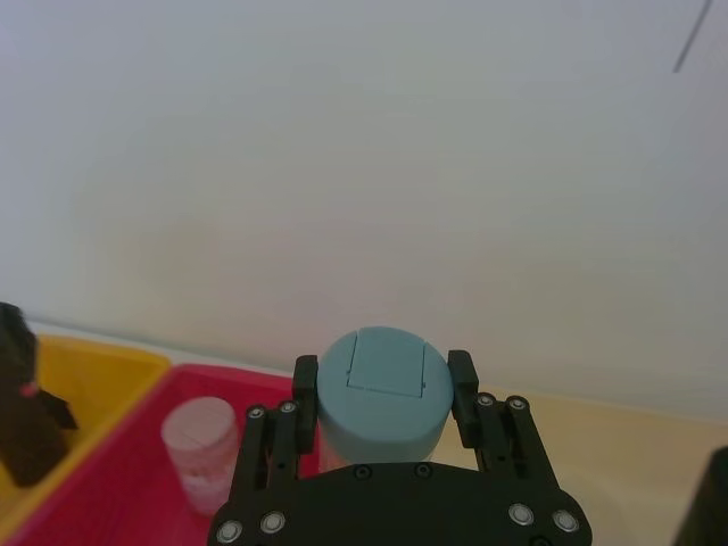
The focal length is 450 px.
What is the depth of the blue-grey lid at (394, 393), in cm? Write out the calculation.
Actual size ≈ 4.5 cm
Opposite edges: (319, 396), (452, 391)
Size in pixels = √((452 − 319)² + (396 − 391)²) = 133 px
Depth = focal length × actual size ÷ size in pixels = 450 × 4.5 ÷ 133 = 15.2 cm
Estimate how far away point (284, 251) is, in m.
0.423
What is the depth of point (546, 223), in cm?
35.4
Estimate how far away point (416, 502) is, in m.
0.103
